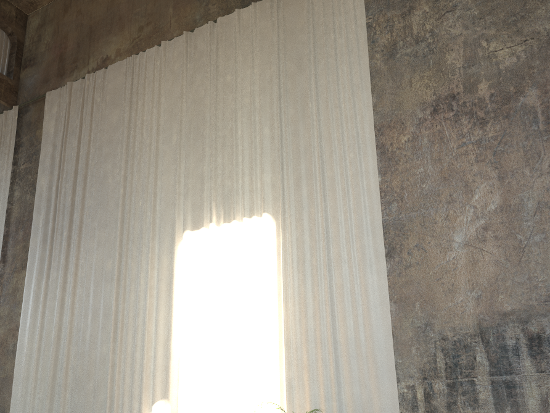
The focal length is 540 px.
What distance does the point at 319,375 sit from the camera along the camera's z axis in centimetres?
747

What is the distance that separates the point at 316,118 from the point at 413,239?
262 cm

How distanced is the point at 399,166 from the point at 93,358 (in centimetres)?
633

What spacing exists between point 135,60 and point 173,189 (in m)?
3.37

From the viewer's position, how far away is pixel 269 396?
7682 mm

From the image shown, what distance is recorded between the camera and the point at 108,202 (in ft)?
35.4

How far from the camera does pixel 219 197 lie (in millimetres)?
9498

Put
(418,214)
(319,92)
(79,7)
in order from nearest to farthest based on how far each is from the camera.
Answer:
(418,214) < (319,92) < (79,7)

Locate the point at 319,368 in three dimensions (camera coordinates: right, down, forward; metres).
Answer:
(0.64, 2.30, 7.49)

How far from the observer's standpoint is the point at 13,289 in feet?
38.3

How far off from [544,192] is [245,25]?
6.18 metres

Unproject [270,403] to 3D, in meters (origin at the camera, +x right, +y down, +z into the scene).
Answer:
(-0.05, 2.58, 6.89)

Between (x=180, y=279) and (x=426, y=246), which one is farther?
(x=180, y=279)

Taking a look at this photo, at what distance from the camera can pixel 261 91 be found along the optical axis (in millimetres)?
9729

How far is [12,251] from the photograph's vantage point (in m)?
12.1

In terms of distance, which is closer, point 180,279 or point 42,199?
point 180,279

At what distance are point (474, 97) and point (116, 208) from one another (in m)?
6.69

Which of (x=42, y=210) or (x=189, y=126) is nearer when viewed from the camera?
(x=189, y=126)

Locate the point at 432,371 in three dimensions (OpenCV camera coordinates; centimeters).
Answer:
(208, 216, 691)

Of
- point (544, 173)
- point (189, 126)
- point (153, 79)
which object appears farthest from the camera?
point (153, 79)

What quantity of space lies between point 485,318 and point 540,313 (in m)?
0.65

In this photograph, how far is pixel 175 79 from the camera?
10992 millimetres

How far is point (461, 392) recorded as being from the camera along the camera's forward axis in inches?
261
